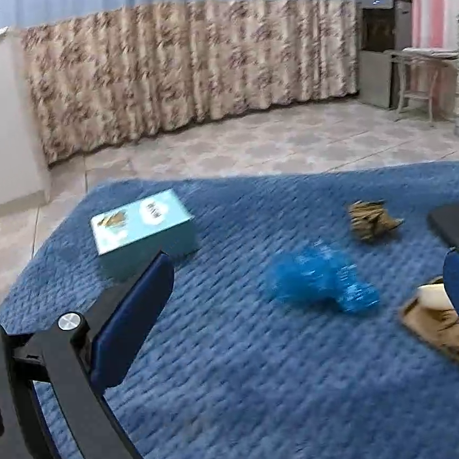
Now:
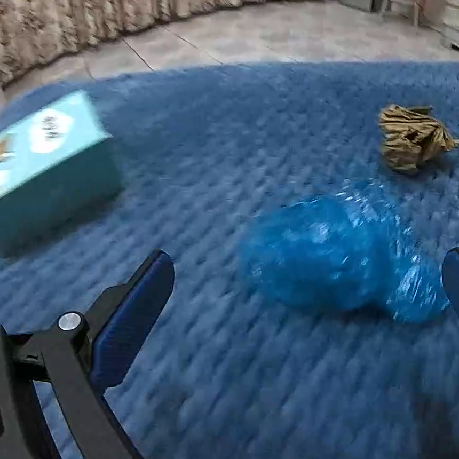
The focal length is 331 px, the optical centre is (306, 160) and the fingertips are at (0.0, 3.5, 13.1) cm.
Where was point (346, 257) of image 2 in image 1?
[313, 273]
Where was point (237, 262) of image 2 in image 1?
[264, 285]
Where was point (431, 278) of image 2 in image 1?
[363, 289]
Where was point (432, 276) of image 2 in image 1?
[364, 288]
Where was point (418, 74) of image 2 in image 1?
[388, 177]
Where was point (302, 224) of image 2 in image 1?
[294, 261]
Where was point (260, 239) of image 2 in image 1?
[274, 270]
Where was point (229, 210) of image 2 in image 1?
[261, 261]
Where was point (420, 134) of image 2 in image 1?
[371, 217]
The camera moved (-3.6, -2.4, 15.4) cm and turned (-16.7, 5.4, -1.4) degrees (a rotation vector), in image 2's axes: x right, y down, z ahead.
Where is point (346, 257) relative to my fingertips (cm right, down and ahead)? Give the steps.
In image 1: (313, 273)
Lens distortion: too large to triangulate
Depth by eye ≈ 12.6 cm
Right of the camera = (x - centre x) · depth / focal length = (346 - 306) · 12.6 / 331 = 1.5 cm
Down from the camera = (y - centre y) · depth / focal length = (257 - 160) · 12.6 / 331 = 3.7 cm
From the fingertips = (right, down, depth) - fingertips = (1.5, 3.7, 12.6) - (0.0, 3.5, 13.1) = (1.5, 0.2, -0.5) cm
Would closing now pinch that exact spot? yes
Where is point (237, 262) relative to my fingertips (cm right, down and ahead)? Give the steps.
In image 1: (264, 285)
Lens distortion: too large to triangulate
Depth by eye ≈ 16.3 cm
Right of the camera ≈ -3.6 cm
Down from the camera ≈ 5.3 cm
From the fingertips = (right, down, depth) - fingertips = (-3.6, 5.3, 16.3) - (0.0, 3.5, 13.1) = (-3.6, 1.8, 3.2) cm
Would closing now pinch that exact spot? no
